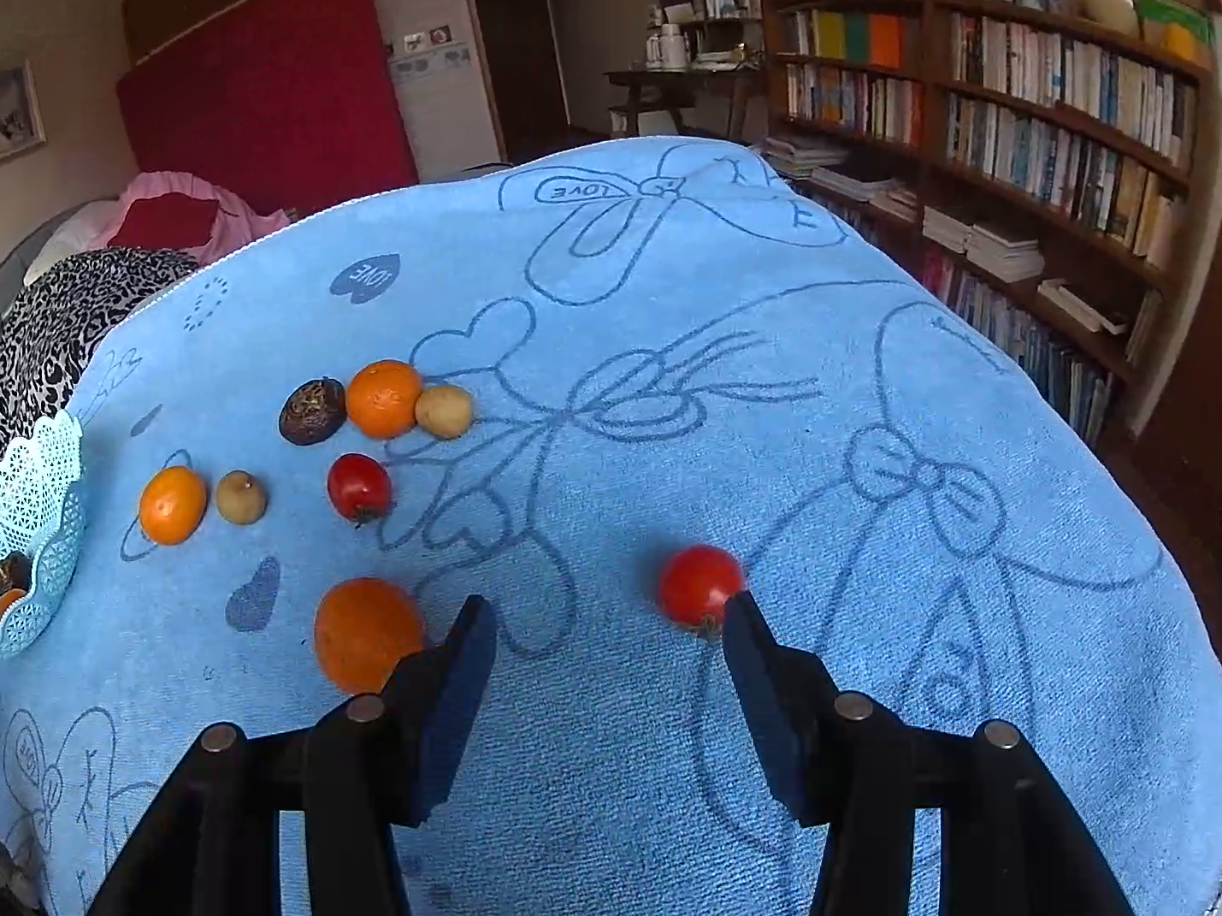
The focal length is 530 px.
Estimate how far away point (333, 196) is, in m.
2.667
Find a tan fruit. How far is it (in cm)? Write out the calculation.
Position in the image: (444, 411)
Opposite edges: (445, 384), (445, 439)
Size in the image = 439 - 384 = 55 px
Physical size ≈ 2.4 cm
Distance = focal length * physical size / size in the image = 530 * 2.4 / 55 = 23.1 cm
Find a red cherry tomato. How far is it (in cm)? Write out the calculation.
Position in the image: (698, 587)
Opposite edges: (672, 622), (722, 550)
Size in the image = sqrt((722 - 672)^2 + (622 - 550)^2) = 88 px
Physical size ≈ 2.6 cm
Distance = focal length * physical size / size in the image = 530 * 2.6 / 88 = 15.7 cm
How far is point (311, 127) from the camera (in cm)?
234.1
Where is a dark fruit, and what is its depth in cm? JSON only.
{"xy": [313, 411], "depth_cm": 23.8}
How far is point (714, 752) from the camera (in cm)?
13.3
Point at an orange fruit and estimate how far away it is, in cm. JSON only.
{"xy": [364, 634], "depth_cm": 13.9}
